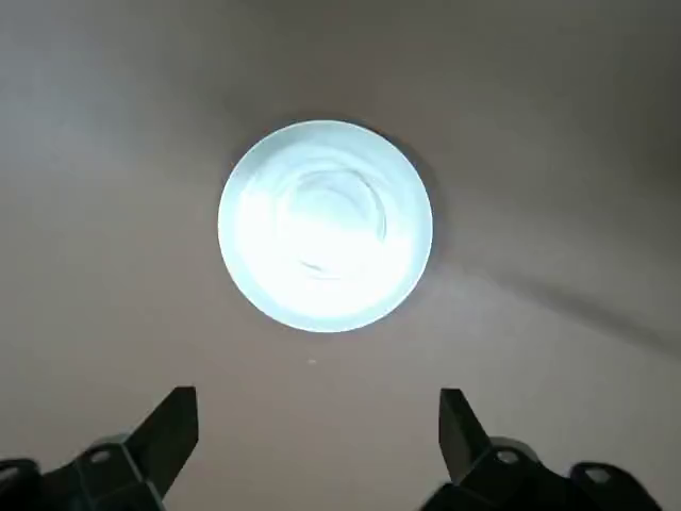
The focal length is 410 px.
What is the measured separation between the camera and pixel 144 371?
1.369ft

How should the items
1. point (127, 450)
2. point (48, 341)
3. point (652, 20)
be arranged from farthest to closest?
point (48, 341)
point (652, 20)
point (127, 450)

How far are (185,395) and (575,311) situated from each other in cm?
36.9

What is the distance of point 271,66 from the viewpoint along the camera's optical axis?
1.116 ft

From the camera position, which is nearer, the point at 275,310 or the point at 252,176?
the point at 252,176

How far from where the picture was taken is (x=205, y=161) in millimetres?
362

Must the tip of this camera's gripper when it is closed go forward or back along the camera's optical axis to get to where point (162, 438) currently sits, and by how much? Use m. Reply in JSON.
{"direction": "back", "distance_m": 0.042}

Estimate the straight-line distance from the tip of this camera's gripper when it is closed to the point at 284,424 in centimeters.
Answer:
30.1

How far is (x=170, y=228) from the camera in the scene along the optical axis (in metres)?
0.38

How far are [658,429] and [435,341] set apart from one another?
0.812ft

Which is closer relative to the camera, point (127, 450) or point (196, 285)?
point (127, 450)

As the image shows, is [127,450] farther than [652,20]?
No

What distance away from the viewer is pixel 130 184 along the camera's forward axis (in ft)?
1.21

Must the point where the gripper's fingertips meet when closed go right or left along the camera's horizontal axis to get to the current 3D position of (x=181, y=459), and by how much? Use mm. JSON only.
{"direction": "left", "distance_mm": 42}

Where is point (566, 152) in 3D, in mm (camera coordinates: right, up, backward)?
(191, 93, -349)

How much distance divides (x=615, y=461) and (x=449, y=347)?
0.723 ft

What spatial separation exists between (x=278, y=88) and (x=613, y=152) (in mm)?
289

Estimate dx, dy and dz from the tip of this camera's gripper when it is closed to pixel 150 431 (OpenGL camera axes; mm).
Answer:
(-43, 5, 46)

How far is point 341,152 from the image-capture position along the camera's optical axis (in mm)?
352

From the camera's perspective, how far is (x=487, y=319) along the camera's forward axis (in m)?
0.39

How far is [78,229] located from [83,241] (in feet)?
0.04

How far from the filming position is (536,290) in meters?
0.38

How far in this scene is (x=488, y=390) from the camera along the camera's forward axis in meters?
0.41

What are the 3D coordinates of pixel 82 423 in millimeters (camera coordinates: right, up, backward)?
(-277, -172, -436)

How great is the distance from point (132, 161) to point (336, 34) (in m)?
0.21

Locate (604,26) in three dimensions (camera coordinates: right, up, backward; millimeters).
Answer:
(208, 186, -324)

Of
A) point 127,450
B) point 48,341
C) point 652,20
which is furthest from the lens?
point 48,341
